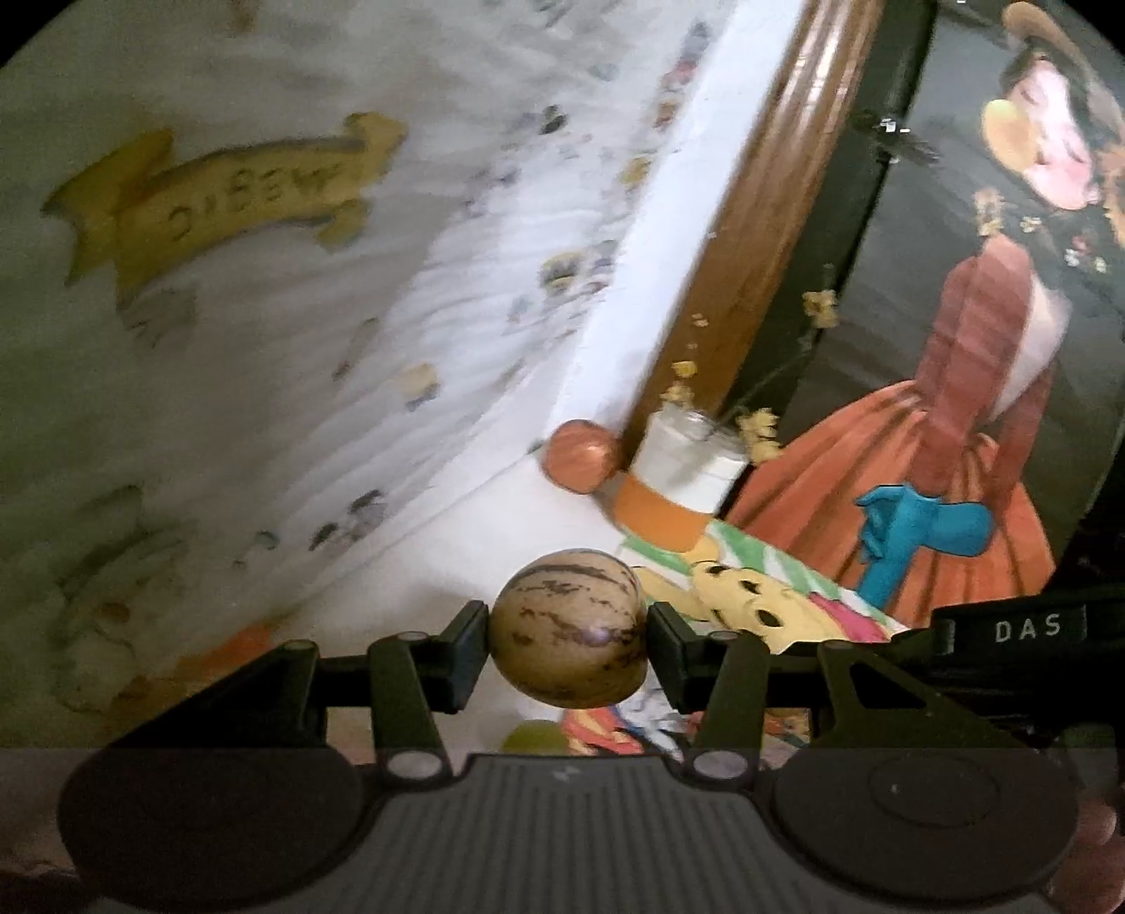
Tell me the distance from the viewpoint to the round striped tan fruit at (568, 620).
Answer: That's 13.0 cm.
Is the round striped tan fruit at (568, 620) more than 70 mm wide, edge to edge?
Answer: No
